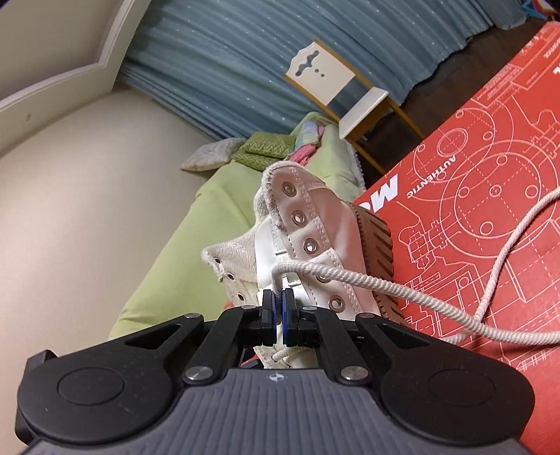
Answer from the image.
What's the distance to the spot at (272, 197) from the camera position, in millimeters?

148

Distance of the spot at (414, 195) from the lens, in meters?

0.240

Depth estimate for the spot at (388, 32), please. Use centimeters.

151.7

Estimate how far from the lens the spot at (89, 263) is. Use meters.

1.177

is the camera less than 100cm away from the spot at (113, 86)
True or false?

False

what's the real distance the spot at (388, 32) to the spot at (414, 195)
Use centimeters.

223.0

